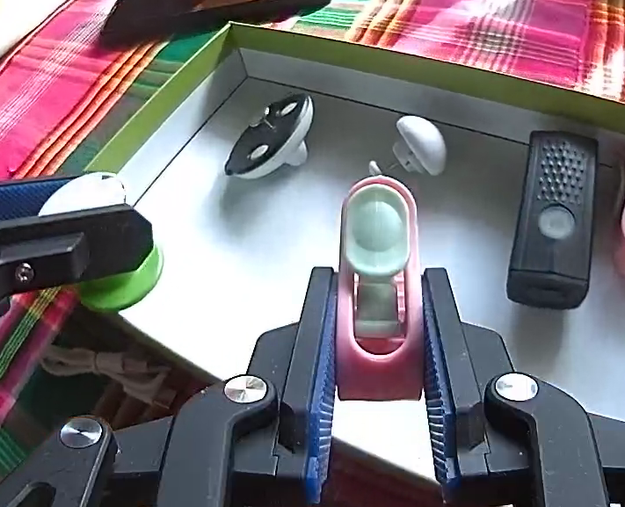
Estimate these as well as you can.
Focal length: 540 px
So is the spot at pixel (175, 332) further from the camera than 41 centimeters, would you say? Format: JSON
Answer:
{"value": false}
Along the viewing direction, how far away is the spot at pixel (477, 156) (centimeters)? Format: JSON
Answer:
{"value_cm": 21.4}
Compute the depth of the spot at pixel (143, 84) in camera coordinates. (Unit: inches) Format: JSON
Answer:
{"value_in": 11.6}
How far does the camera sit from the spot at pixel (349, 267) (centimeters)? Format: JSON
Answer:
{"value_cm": 11.3}
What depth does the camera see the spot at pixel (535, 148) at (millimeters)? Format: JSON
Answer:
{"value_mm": 184}
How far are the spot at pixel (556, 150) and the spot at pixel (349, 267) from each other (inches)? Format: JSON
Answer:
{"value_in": 4.4}
